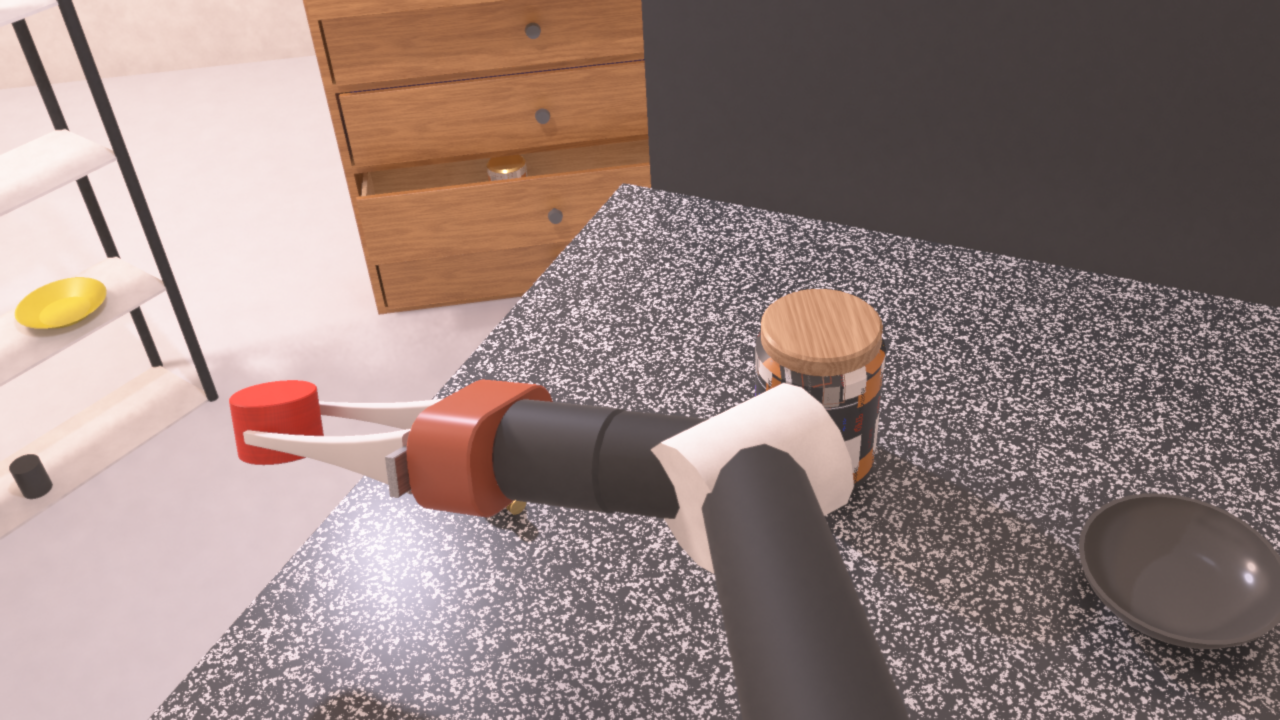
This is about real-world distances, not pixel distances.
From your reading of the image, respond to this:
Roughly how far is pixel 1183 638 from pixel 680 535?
0.314 meters

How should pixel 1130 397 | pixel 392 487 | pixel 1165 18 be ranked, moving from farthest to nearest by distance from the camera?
1. pixel 1165 18
2. pixel 1130 397
3. pixel 392 487

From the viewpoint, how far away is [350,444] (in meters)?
0.622

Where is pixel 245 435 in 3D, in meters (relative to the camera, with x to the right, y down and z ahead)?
(-0.227, 0.043, 0.664)

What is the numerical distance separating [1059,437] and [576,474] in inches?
16.79

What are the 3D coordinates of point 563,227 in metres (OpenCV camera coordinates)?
(-0.142, -0.246, 2.142)

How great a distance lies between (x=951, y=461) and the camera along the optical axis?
0.825 meters

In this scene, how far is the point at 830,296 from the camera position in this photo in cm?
77.4

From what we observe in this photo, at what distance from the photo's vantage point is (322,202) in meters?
2.671

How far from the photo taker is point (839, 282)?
3.288 feet

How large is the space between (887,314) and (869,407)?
22.3 cm

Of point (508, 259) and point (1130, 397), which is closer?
point (1130, 397)

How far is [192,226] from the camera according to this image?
8.586 feet

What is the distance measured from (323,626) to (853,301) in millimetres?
404

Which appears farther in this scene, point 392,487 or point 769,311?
point 769,311

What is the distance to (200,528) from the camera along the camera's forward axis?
6.161 ft

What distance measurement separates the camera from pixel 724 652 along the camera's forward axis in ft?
2.319
